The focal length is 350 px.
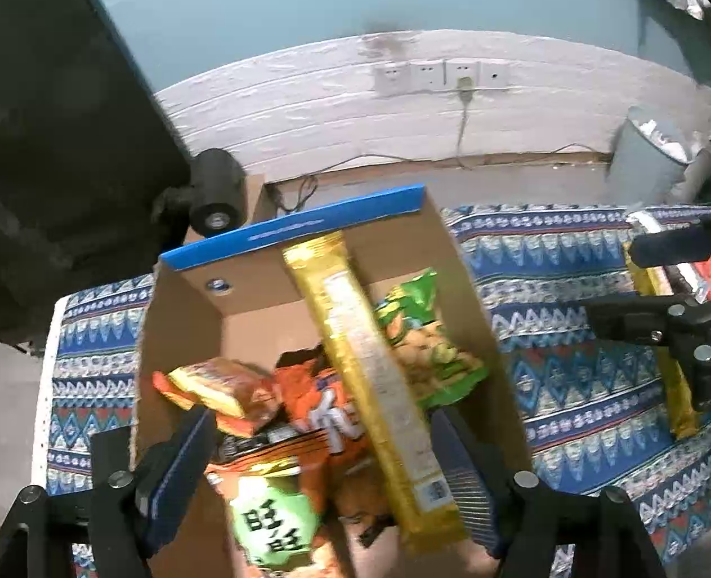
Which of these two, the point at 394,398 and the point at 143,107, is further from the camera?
the point at 143,107

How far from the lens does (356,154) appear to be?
0.91 metres

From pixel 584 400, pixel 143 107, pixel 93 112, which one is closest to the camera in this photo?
pixel 584 400

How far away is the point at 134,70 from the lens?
1.802ft

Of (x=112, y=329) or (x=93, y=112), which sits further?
(x=93, y=112)

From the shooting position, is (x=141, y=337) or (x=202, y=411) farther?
(x=141, y=337)

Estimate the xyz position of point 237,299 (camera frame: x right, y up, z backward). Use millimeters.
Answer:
(-117, -10, -329)

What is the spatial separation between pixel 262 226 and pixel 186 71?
659 mm

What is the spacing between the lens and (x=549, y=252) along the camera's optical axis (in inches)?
13.01

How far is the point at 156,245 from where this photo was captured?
26.91 inches

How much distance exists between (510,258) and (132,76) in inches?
31.78

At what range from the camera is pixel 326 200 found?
0.94m

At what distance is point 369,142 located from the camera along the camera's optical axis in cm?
87.8

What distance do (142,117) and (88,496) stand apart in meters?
0.81

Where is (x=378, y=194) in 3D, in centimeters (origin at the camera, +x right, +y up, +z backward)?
(1.8, 7.2, -25.4)

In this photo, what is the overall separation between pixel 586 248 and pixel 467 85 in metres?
0.61

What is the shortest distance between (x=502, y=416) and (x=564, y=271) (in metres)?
0.22

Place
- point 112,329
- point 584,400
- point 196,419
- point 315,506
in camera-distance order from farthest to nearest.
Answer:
point 112,329 → point 584,400 → point 315,506 → point 196,419

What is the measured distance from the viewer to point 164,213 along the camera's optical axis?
0.69m

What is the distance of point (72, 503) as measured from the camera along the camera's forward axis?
0.165 ft

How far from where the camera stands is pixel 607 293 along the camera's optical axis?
30.6 centimetres

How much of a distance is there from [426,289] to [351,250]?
0.236ft

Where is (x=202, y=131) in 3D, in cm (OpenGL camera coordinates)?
(-38.4, 41.7, -76.7)
